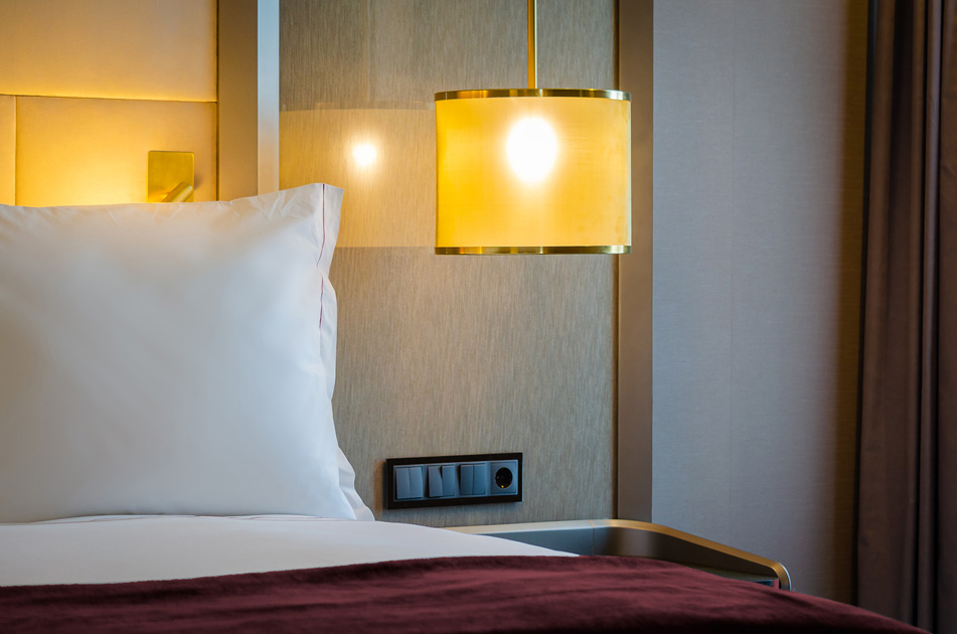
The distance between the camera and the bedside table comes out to 2.1 metres.
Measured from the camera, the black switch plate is 2.1 metres away.
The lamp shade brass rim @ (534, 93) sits 1.8 metres from the camera.
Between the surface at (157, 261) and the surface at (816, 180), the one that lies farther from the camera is the surface at (816, 180).
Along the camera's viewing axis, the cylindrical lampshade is 1.8 metres out.
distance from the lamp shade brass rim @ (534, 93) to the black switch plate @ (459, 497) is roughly 0.7 metres
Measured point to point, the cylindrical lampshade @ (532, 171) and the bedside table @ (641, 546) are 0.7 metres apart.
